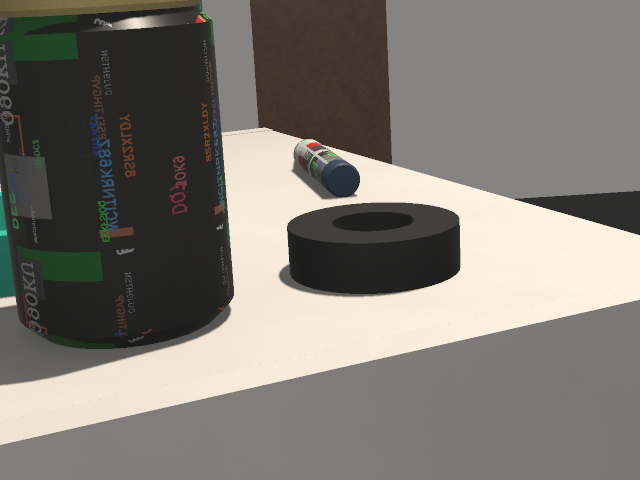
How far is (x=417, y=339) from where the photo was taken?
1.051 ft

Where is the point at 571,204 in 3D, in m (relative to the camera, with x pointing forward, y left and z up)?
(5.032, -1.236, 0.174)

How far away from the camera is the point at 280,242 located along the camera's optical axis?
0.449 m

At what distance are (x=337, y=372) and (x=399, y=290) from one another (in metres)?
0.076

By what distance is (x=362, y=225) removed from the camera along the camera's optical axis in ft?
1.357

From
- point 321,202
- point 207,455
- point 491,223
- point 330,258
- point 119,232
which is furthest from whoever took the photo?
point 321,202

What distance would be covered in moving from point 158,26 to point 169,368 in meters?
0.103

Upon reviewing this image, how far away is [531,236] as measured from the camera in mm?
436

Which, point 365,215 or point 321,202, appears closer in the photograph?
point 365,215

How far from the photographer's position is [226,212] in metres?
0.347

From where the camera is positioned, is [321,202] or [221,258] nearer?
[221,258]

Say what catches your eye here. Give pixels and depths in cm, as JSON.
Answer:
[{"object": "marker", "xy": [327, 168], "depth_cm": 53.2}]

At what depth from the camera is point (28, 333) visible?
0.348 metres

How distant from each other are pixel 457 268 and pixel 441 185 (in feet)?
0.543

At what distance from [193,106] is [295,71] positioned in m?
2.944

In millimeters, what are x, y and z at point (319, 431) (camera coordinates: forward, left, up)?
(302, 0, -57)

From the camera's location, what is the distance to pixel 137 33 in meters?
0.303

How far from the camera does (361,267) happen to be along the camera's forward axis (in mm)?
368
